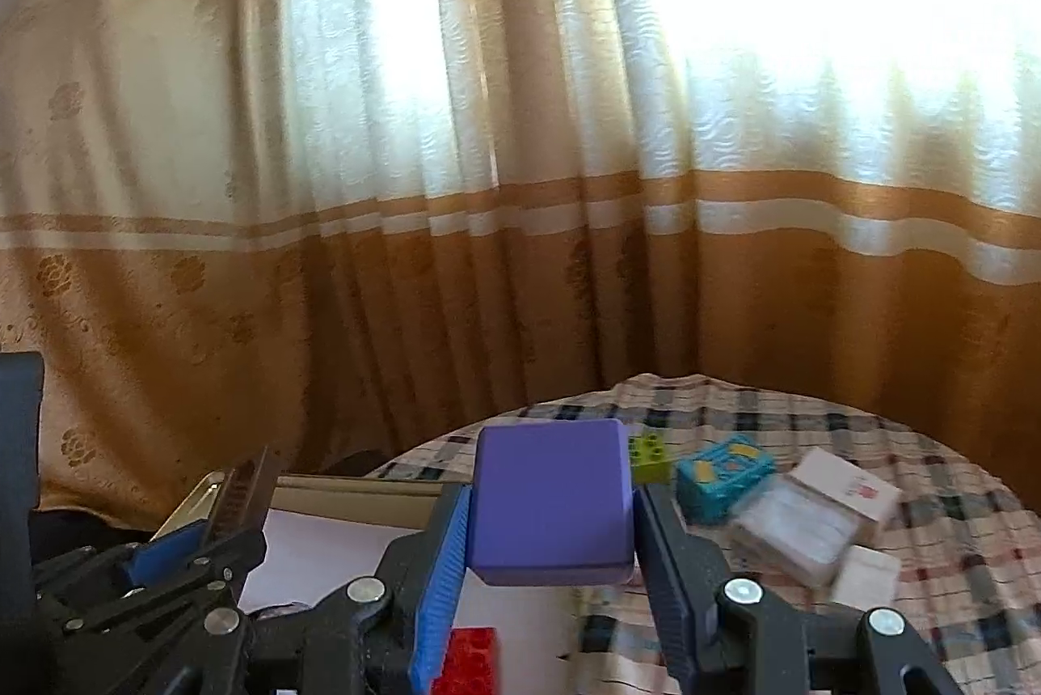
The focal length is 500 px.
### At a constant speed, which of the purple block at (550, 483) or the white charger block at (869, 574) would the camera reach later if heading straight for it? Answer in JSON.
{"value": "the white charger block"}

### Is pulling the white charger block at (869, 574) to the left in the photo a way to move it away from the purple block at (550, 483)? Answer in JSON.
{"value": "no"}

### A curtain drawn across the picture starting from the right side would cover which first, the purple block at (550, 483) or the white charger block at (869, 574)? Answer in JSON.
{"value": "the white charger block"}

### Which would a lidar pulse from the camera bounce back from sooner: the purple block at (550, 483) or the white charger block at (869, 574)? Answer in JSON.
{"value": "the purple block"}

